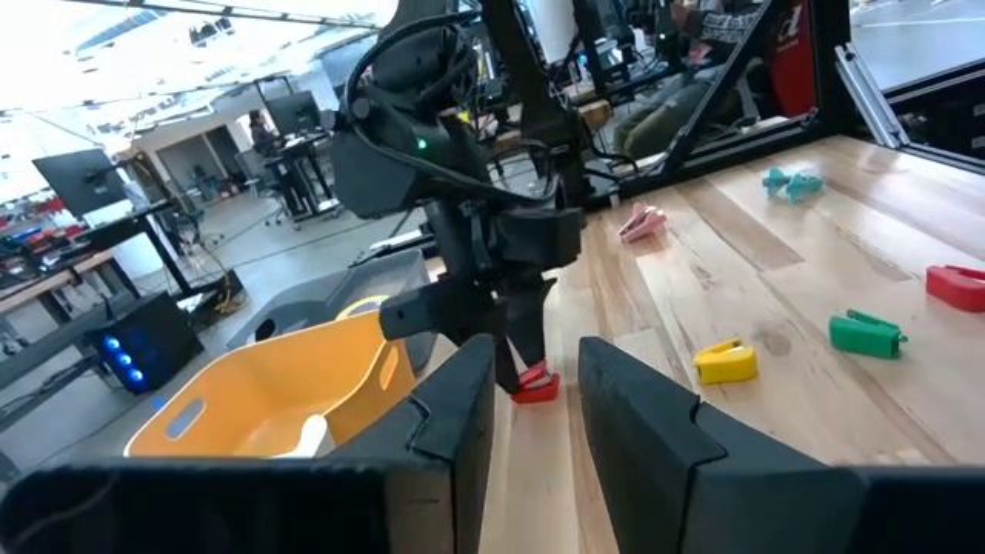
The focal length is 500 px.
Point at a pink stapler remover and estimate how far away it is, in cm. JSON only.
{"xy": [648, 220], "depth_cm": 58.9}
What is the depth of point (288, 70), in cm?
473.9
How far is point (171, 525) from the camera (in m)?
0.04
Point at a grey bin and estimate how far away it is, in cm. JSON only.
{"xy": [310, 305], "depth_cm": 63.9}
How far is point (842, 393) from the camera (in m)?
0.30
